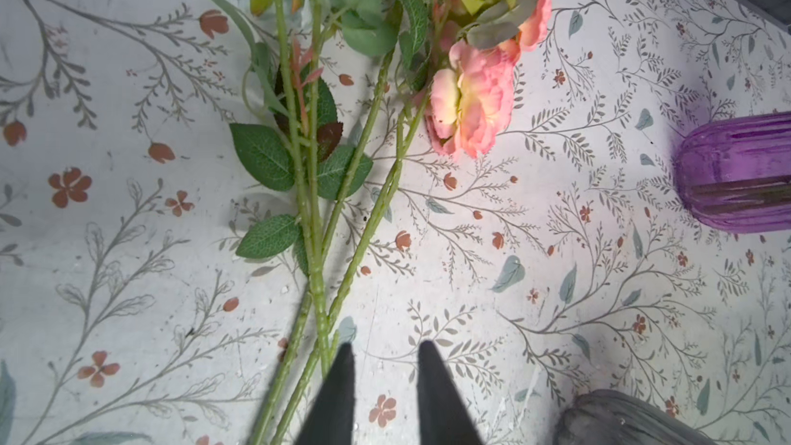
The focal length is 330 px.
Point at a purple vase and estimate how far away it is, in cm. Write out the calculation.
Location: (759, 169)
Edges: (758, 116), (770, 230)
Size in the image = sqrt((770 - 758)^2 + (230 - 116)^2) = 115 px
Actual size ≈ 9.8 cm
Depth = focal length * actual size / size in the image = 330 * 9.8 / 115 = 28.1 cm
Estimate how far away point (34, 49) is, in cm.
15.4
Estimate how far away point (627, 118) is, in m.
0.318
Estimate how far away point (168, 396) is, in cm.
15.6
